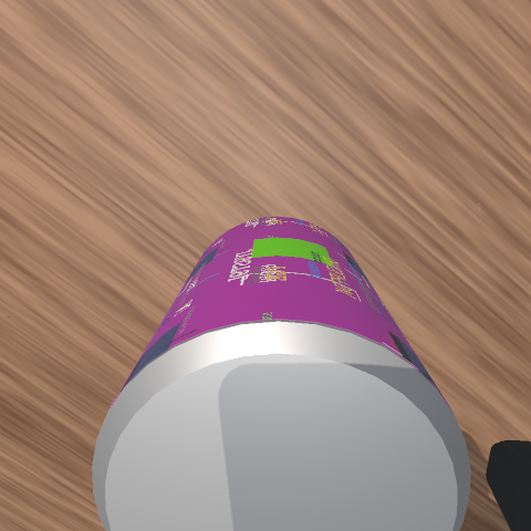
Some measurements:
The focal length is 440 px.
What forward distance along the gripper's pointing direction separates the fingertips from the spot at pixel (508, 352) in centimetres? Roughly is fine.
To be level with the spot at pixel (508, 352), the gripper must still advance 11 centimetres.
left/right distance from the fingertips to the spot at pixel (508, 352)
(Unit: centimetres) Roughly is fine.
Measured left/right from the fingertips, the spot at pixel (508, 352) sits 12 centimetres right.
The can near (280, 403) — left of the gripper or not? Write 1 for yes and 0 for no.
0
